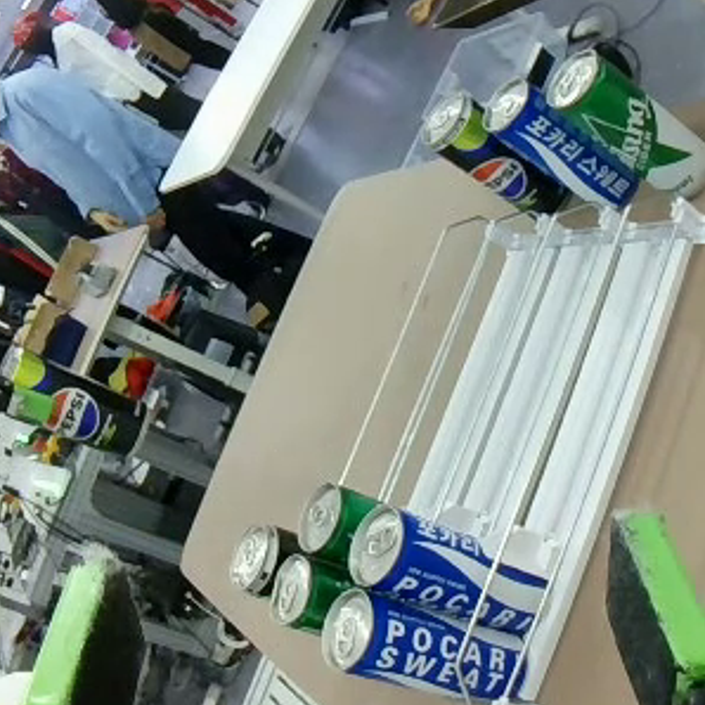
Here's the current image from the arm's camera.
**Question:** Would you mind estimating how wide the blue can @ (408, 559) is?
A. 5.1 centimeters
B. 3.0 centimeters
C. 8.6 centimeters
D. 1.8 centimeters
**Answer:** A

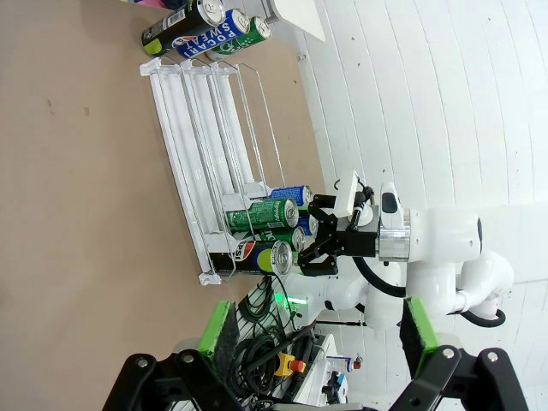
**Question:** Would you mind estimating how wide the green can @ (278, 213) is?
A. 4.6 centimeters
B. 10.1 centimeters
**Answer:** A

